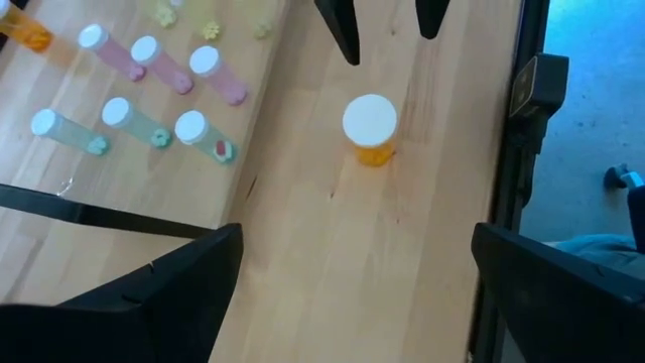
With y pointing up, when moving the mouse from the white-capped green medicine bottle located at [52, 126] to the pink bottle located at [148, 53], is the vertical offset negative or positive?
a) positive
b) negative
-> a
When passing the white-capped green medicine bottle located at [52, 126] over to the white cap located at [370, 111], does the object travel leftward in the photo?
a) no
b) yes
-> a
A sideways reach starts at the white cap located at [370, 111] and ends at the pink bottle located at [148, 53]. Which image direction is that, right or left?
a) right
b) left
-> b
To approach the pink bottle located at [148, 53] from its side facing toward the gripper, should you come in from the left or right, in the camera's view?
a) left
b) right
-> b
